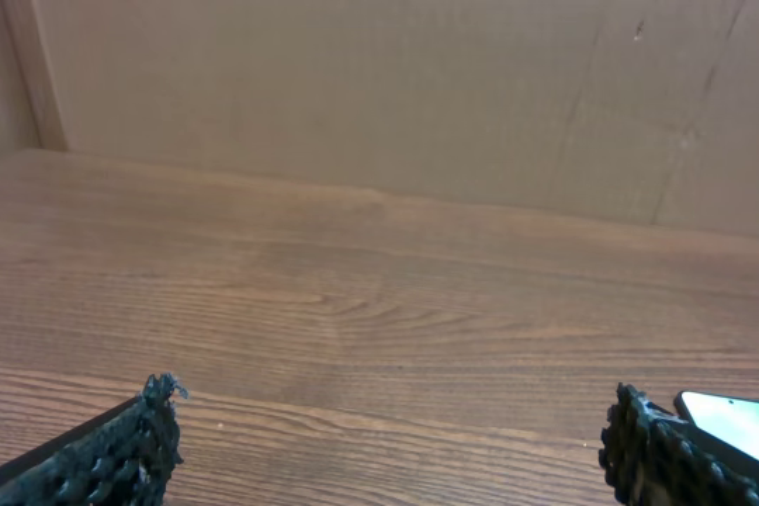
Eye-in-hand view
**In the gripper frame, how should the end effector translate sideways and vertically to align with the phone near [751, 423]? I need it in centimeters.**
right 24.6 centimeters, then down 17.2 centimeters

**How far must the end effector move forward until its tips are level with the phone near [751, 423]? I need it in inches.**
6.3 inches

